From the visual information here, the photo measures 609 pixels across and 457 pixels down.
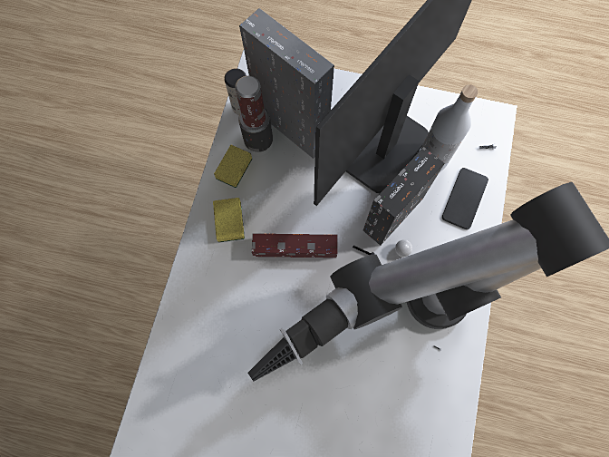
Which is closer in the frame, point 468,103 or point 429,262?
point 429,262

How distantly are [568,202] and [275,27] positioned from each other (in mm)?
622

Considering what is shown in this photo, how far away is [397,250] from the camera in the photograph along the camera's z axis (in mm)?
1149

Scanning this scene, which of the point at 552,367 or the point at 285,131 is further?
the point at 552,367

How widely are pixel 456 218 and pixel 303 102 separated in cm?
46.2

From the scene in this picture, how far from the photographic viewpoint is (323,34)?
7.563 feet

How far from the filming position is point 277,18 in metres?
2.334

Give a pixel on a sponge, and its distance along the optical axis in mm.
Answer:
(228, 219), 1177 mm

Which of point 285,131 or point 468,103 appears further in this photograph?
point 285,131

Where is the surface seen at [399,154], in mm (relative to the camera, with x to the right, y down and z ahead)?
(237, -184, 1242)

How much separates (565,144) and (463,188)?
119.7 centimetres

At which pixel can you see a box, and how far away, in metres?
(294,245), 1.143 metres

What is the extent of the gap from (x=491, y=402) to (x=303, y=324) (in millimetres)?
1210

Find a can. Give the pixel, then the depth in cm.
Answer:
(250,101), 104.3 cm

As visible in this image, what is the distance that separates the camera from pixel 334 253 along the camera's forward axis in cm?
113.6

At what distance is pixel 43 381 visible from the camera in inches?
73.15

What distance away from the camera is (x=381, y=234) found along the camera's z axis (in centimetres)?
111.3

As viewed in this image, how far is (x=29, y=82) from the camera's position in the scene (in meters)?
2.243

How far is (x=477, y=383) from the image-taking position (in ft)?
3.568

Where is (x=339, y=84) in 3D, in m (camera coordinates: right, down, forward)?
(0.093, -0.379, 1.314)
